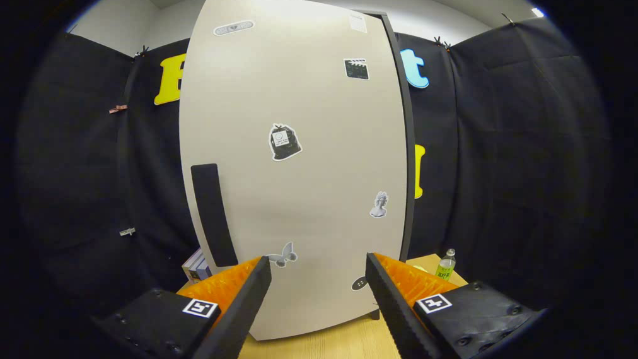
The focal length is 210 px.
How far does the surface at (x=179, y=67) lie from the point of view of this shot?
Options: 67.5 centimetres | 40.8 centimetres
67.5 centimetres

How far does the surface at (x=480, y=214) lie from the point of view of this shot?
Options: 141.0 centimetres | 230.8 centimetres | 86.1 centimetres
86.1 centimetres

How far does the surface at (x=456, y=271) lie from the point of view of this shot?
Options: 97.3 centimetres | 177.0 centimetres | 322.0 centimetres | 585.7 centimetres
97.3 centimetres

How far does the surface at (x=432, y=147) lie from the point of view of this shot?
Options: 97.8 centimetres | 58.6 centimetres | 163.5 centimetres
97.8 centimetres

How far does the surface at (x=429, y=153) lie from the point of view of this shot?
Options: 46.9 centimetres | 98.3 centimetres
98.3 centimetres

